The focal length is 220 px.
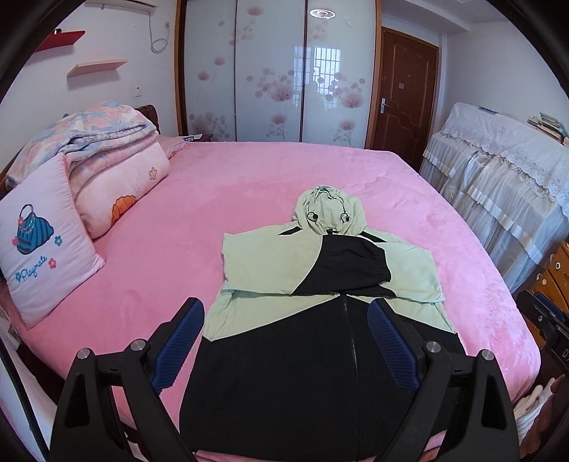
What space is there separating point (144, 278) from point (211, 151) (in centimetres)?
118.1

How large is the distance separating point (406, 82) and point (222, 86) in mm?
2372

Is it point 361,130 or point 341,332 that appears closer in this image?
point 341,332

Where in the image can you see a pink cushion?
(39, 248)

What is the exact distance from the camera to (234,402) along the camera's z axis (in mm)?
282

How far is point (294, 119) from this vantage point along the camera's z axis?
2039 millimetres

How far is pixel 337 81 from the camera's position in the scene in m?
1.724

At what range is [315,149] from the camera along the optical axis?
1449 millimetres

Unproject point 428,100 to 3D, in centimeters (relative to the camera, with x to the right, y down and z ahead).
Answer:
(204.8, -197.9, 208.3)

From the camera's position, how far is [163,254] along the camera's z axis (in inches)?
22.30

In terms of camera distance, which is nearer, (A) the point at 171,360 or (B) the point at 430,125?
(A) the point at 171,360

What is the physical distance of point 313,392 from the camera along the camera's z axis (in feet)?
0.988

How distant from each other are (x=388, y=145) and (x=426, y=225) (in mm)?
2496

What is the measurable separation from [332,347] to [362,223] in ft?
1.429

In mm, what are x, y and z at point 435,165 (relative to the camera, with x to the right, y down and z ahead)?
(1397, -698, 1567)

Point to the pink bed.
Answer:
(249,184)

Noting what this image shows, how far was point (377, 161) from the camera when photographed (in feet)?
4.291

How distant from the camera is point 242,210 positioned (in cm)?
76.4

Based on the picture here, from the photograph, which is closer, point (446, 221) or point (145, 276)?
point (145, 276)
